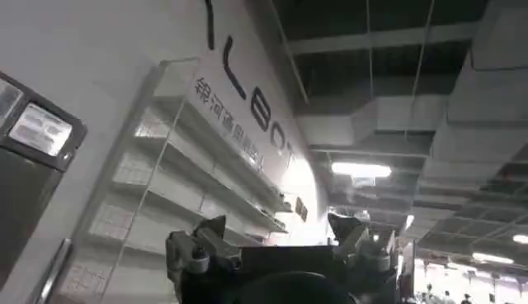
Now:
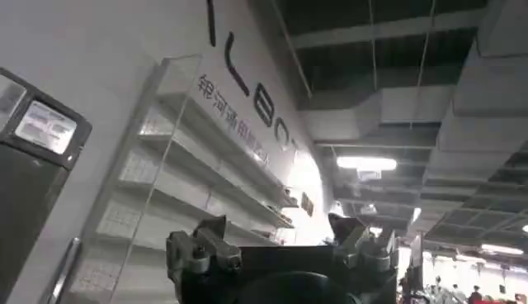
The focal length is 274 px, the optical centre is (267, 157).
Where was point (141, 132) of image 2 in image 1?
[136, 134]
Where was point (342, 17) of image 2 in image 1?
[340, 25]
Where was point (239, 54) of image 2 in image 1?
[237, 59]
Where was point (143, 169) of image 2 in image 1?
[137, 171]
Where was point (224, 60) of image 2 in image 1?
[222, 64]
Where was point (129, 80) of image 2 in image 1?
[126, 81]
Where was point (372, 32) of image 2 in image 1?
[369, 41]
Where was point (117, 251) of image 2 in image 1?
[108, 252]
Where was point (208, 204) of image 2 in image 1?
[202, 207]
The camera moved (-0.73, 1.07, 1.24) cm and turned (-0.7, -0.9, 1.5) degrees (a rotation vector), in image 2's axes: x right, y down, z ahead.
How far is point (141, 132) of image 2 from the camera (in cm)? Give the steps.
Match in image 1: (136, 134)
Lens distortion: small
With the camera's turn undone = (136, 134) rotated by (0.7, 0.9, -1.5) degrees = (141, 134)
Shift in y = 134 - 132 = 2 px, too small to triangulate
Depth by eye: about 192.2 cm
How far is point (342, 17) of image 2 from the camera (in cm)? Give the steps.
Match in image 1: (340, 25)
Lens distortion: small
With the camera's turn undone = (340, 25) rotated by (0.7, 0.9, -1.5) degrees = (342, 18)
Shift in y = 18 - 17 = 1 px, too small to triangulate
Depth by eye: about 402.7 cm
